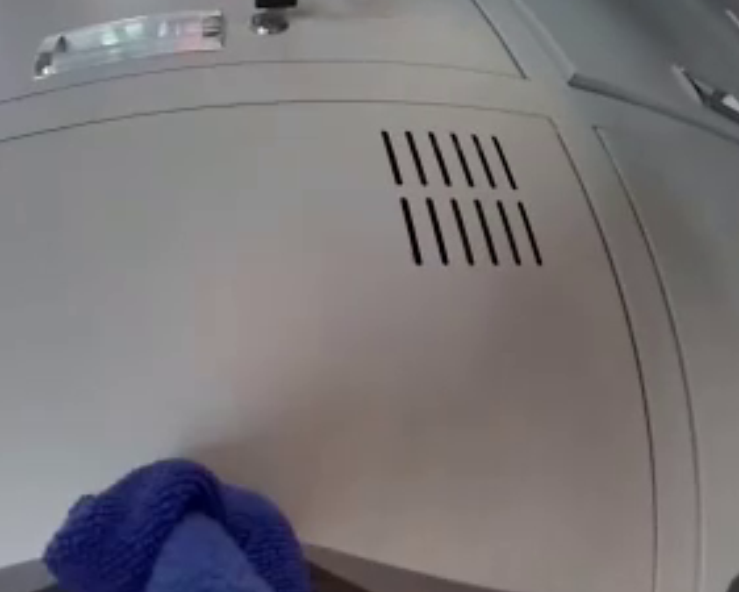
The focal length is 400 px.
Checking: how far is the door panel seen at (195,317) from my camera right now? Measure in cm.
12.5 cm
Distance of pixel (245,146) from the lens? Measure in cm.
16.0 cm
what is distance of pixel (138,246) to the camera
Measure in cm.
12.9 cm
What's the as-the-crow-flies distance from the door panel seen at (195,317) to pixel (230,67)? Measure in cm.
13.2 cm
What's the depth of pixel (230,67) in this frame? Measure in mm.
178 mm
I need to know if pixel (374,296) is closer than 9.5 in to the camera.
Yes
